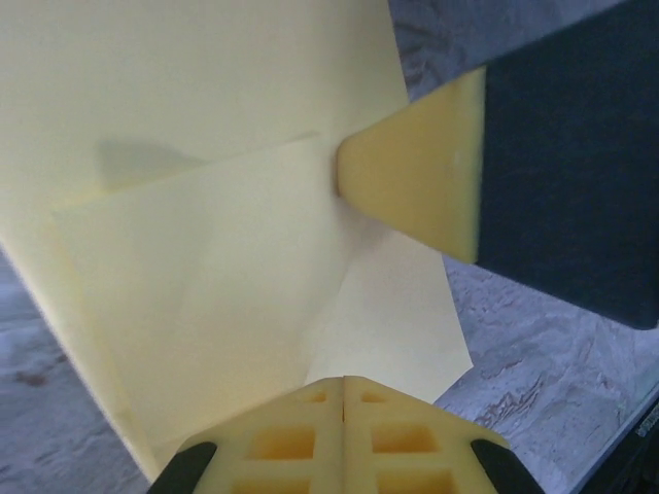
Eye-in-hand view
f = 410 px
Pixel (554,364) appears at a camera distance of 19 centimeters.
Pixel (72,205) appears at a camera distance of 7 centimeters.
Pixel (382,362) appears at a camera distance of 12 centimeters.
Pixel (399,149) appears at a camera distance of 8 centimeters.
Pixel (227,401) appears at a camera distance of 9 centimeters.
Pixel (186,322) appears at a camera distance of 9 centimeters.
